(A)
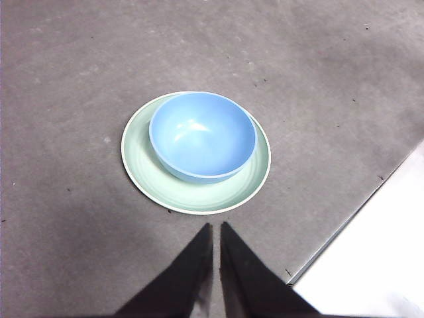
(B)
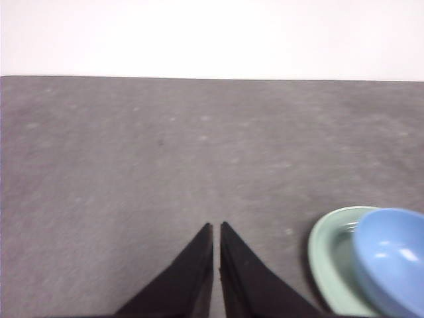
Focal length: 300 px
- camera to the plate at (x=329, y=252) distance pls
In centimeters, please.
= 36.4
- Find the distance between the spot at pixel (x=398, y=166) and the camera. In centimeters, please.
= 52.9
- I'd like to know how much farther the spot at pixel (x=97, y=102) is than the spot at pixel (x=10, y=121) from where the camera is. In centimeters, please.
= 8.1
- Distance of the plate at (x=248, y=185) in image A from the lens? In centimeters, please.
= 39.6
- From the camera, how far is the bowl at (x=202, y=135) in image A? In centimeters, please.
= 43.4
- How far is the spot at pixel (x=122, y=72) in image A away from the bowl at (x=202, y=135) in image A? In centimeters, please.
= 18.0
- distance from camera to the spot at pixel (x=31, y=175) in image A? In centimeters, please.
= 37.0
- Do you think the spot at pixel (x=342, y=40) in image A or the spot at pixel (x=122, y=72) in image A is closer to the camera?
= spot at pixel (x=122, y=72) in image A
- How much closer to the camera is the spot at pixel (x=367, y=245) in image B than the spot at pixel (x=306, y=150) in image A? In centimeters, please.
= 11.3
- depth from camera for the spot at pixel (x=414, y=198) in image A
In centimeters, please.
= 44.5
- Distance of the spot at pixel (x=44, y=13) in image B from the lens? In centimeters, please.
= 59.2
